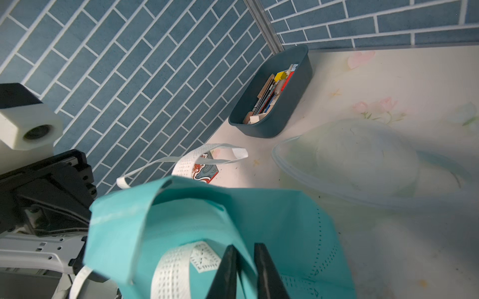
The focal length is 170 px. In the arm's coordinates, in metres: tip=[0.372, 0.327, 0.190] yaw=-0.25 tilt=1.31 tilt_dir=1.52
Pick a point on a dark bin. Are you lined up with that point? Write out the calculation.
Dark bin: at (270, 126)
Going straight down, the gripper lands at: (334, 293)
Error right in the picture ≈ -0.027 m
Error up in the picture ≈ 0.286 m
Picture right, in the arm's axes = (cos(yaw), sin(yaw)) = (cos(-0.25), sin(-0.25)) = (0.969, -0.247)
Picture up, in the arm's axes = (-sin(yaw), cos(yaw)) = (0.247, 0.969)
Move = error right * picture right + error up * picture up = -0.027 * (0.969, -0.247) + 0.286 * (0.247, 0.969) = (0.044, 0.284) m
Target = tip + move = (0.372, 0.327) + (0.044, 0.284) = (0.416, 0.611) m
Length of the move = sqrt(0.044^2 + 0.284^2) = 0.287 m
Lined up (within 0.02 m)? 0.287 >= 0.02, so no
